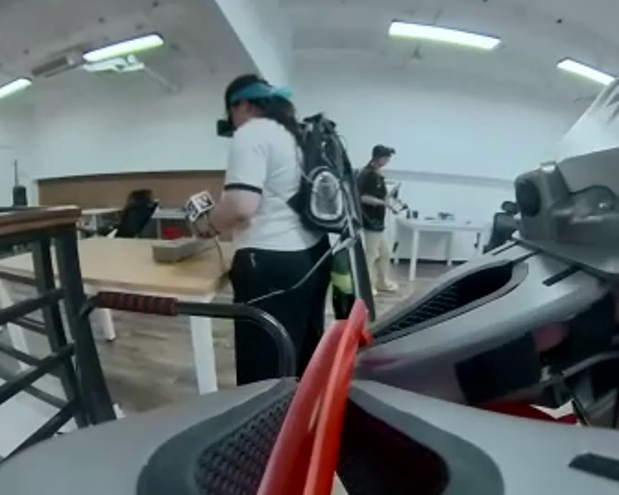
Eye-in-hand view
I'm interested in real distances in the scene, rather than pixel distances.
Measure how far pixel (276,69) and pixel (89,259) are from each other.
8.7 ft

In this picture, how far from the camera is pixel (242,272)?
2.9 ft

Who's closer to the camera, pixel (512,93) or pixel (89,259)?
Pixel (89,259)

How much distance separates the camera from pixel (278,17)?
8.3 ft

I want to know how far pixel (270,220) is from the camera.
2.9 ft

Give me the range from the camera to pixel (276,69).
8.9 ft

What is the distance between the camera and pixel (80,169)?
14.1 ft

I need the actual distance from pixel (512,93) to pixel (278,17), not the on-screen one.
11.9 ft

